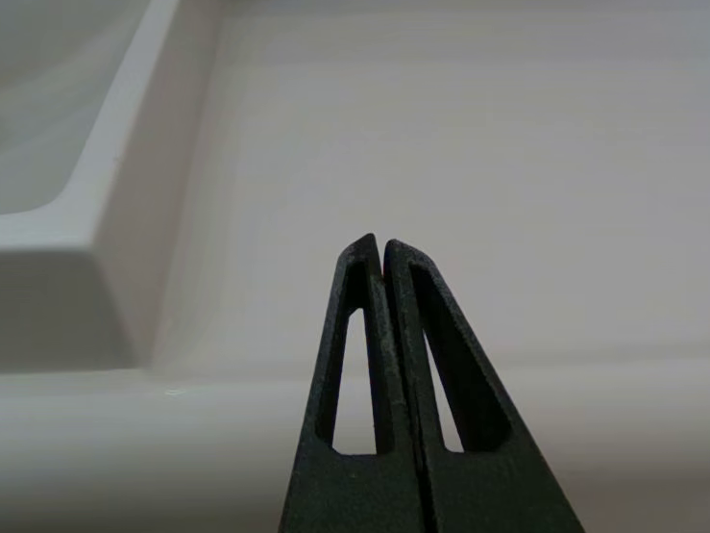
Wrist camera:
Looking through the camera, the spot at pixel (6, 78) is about 43.2 cm away.
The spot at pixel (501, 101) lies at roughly 34.3 cm from the camera.
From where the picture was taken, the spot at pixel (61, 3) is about 41.6 cm away.
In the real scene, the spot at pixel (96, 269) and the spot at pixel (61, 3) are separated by 32.1 cm, point to point.
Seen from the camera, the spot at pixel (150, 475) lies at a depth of 18.3 cm.
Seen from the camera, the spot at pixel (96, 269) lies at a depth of 17.9 cm.
